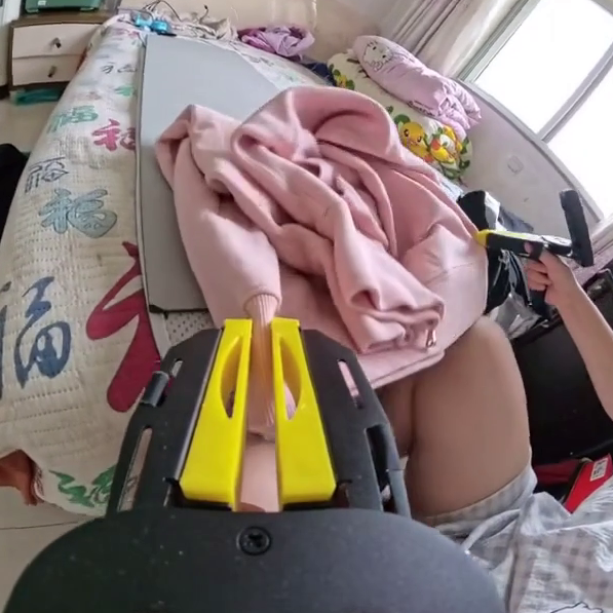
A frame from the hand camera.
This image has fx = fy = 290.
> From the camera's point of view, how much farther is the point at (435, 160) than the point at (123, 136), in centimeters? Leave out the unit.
99.2
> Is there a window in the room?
Yes, at the upper right
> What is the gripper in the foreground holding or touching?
The cuff of a pink sleeve
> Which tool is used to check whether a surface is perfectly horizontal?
A spirit level
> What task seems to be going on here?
Handling or folding a piece of clothing
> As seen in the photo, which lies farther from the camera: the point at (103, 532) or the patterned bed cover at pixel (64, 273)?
patterned bed cover at pixel (64, 273)
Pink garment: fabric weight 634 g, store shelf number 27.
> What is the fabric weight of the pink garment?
634 g
